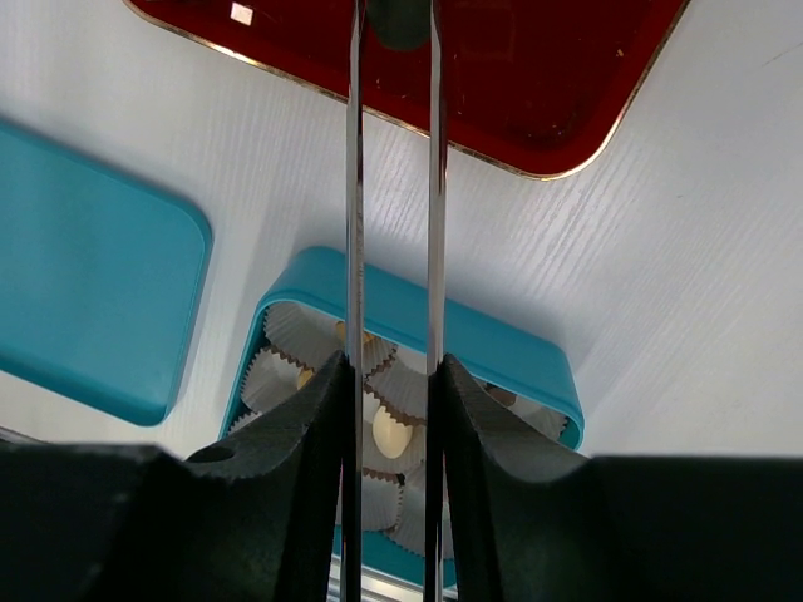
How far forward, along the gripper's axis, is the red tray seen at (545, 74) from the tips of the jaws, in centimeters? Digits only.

14.2

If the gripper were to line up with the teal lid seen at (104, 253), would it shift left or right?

left

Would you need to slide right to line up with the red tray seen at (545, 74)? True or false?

True

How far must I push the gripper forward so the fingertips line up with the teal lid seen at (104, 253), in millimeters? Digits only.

134

